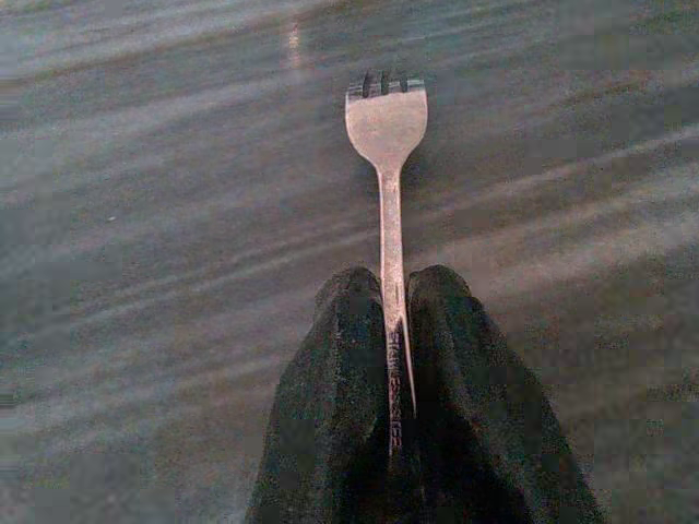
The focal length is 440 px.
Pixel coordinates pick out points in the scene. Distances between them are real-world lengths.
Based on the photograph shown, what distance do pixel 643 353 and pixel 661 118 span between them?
0.243 feet

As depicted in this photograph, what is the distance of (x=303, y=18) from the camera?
6.80 inches

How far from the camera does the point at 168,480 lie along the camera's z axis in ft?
0.264

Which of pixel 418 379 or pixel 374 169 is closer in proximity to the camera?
pixel 418 379

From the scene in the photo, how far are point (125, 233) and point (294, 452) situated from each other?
3.39 inches

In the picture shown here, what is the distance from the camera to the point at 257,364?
0.088 metres

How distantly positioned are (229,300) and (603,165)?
0.102m

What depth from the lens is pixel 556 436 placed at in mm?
65

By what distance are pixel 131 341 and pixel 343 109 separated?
89 millimetres

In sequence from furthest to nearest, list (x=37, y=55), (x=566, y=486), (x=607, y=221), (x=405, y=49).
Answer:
1. (x=37, y=55)
2. (x=405, y=49)
3. (x=607, y=221)
4. (x=566, y=486)

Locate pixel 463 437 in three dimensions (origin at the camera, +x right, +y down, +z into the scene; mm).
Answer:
(16, 26, 62)

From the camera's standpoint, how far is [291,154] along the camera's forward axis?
0.128 m

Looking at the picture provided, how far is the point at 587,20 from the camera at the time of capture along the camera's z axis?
153mm

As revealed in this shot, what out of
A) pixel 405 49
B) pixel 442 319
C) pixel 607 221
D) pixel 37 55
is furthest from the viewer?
pixel 37 55

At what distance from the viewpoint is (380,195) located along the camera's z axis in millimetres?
115

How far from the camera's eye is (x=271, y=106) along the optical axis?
0.467 ft

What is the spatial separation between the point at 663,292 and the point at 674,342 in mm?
12

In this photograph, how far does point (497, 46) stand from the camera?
0.149m

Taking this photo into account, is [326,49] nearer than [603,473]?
No

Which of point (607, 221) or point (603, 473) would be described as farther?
point (607, 221)

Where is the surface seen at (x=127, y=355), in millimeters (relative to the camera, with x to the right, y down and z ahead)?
(-50, 22, 97)

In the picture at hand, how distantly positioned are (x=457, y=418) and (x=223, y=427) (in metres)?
0.045

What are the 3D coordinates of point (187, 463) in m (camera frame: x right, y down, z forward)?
(-0.030, 0.039, 0.081)
